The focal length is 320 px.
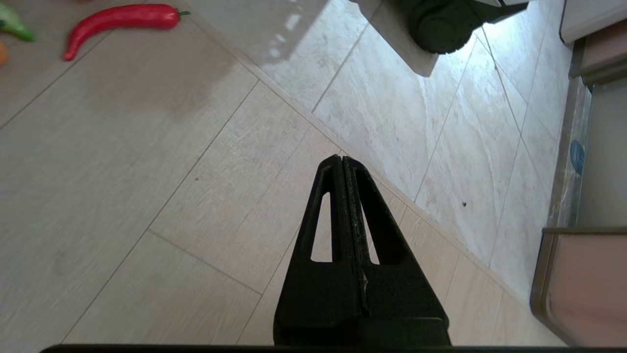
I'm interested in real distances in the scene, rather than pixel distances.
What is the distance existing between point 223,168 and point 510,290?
0.87 meters

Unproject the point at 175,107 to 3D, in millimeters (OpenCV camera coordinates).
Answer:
(-231, -123, 526)

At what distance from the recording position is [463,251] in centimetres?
83.3

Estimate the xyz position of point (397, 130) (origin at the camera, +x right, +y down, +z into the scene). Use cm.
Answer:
(21.0, -12.5, 79.1)

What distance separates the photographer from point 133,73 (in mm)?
502

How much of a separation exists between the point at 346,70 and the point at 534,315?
2.956ft

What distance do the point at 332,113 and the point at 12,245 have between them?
56.5cm

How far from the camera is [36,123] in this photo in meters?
0.43

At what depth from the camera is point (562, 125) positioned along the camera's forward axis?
4.163 ft

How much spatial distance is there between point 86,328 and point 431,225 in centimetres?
70.6

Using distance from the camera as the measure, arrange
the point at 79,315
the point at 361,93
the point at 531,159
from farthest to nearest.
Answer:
the point at 531,159, the point at 361,93, the point at 79,315

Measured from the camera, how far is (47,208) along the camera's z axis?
0.42 meters

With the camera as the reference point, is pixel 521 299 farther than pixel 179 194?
Yes

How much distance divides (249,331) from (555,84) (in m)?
1.50

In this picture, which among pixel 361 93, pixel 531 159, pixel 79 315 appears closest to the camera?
pixel 79 315

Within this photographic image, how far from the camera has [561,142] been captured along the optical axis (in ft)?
4.03

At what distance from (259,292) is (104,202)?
277 mm

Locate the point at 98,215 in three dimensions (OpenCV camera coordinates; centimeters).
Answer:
(-30.5, 4.9, 44.6)

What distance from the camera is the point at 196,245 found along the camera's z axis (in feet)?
1.65

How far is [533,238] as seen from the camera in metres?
1.02

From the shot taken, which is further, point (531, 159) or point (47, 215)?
point (531, 159)

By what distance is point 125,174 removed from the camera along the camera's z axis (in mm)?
472

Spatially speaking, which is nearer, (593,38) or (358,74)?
(358,74)
